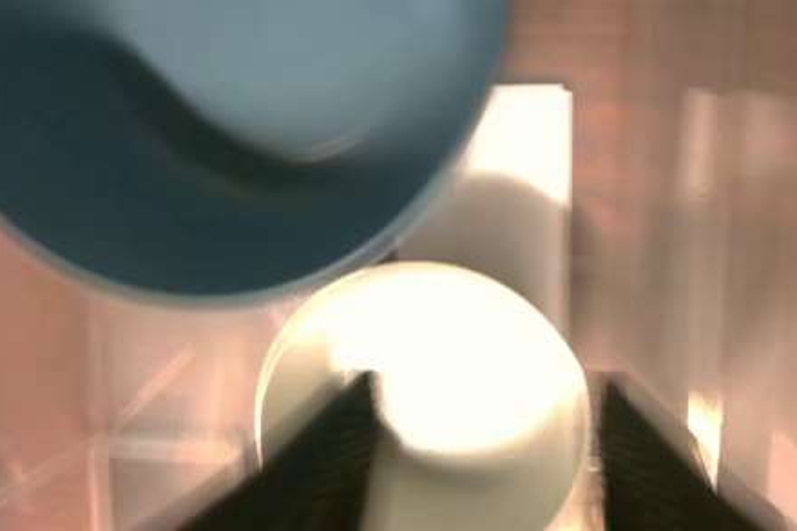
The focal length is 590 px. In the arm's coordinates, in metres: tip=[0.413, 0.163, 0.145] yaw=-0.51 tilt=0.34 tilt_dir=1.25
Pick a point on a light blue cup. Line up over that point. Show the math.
Light blue cup: pixel (205, 44)
Where the gripper would land: (506, 252)
Error right in the image ≈ -0.124 m
Error up in the image ≈ 0.084 m
Image right, in the arm's axes = (cos(yaw), sin(yaw)) = (cos(-0.51), sin(-0.51)) = (0.873, -0.488)
Image up, in the arm's axes = (-sin(yaw), cos(yaw)) = (0.488, 0.873)
Move = error right × image right + error up × image up = -0.124 × (0.873, -0.488) + 0.084 × (0.488, 0.873) = (-0.067, 0.134) m
Goal = tip + move = (0.413, 0.163) + (-0.067, 0.134) = (0.346, 0.297) m
Distance to move = √((-0.067)² + 0.134²) = 0.150 m
Lined up before moving (within 0.02 m)? 0.150 ≥ 0.02, so no
